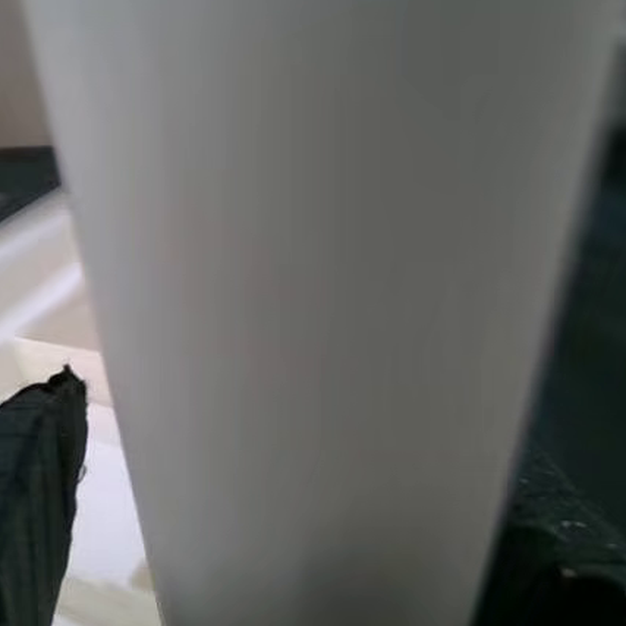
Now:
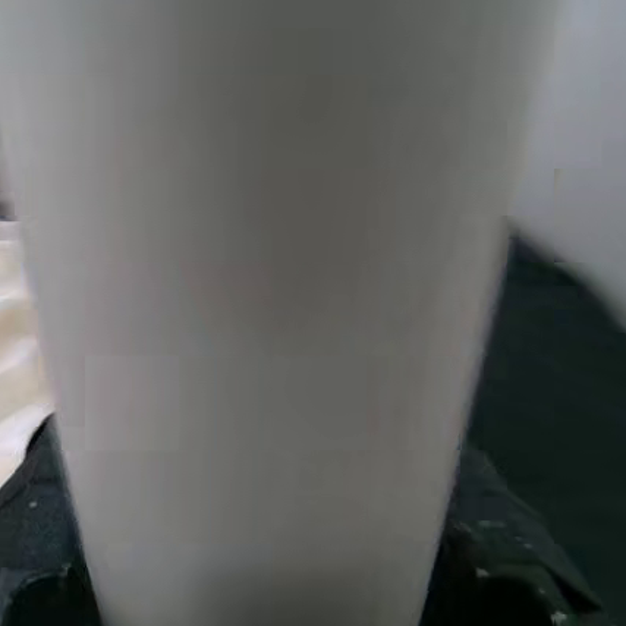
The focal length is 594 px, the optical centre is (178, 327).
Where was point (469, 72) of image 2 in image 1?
out of view
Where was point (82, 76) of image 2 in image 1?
out of view
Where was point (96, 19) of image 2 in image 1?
out of view
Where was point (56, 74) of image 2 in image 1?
out of view
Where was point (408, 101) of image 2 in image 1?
out of view
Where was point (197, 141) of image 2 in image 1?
out of view
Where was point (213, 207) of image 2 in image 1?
out of view
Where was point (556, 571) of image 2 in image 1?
on the gripper
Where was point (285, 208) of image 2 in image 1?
out of view
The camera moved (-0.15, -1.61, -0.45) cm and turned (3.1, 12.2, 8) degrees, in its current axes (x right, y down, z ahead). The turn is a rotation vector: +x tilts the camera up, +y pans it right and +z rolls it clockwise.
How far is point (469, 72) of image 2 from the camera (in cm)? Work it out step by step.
Match in image 1: out of view, so can't triangulate
Depth ≈ 4.3 cm
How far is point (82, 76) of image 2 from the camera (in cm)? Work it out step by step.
Match in image 1: out of view, so can't triangulate
Depth ≈ 4.3 cm
